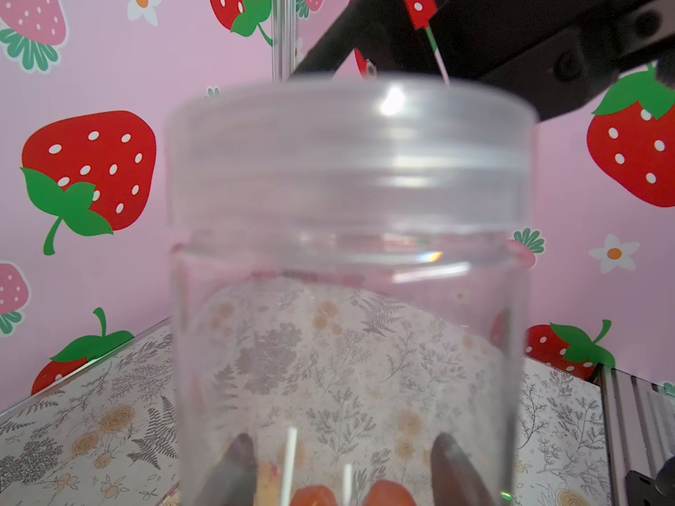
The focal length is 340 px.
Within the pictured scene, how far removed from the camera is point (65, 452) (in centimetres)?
43.0

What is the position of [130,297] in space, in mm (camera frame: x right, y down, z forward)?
(-355, 71, 597)

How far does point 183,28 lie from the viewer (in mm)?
557

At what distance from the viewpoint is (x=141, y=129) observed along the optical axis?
1.787 ft

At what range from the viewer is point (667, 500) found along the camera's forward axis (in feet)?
1.048

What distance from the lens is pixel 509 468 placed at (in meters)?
0.400

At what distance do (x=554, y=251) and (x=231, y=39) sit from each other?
0.671 meters

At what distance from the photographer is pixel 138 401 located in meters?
0.494

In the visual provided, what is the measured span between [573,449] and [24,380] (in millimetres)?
768

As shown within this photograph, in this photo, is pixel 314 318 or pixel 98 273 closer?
pixel 314 318

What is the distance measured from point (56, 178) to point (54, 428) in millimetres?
311

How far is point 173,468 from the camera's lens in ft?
1.373

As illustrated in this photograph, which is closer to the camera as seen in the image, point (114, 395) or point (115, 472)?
point (115, 472)

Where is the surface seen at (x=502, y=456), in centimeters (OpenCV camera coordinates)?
(19.7, 22.7, 40.0)

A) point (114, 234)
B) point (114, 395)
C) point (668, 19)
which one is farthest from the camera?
point (114, 234)

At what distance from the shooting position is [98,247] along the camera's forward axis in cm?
53.6

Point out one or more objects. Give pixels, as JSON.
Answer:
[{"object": "clear lid", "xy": [352, 137]}, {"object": "clear plastic jar", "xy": [352, 265]}]

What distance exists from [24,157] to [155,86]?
0.653ft
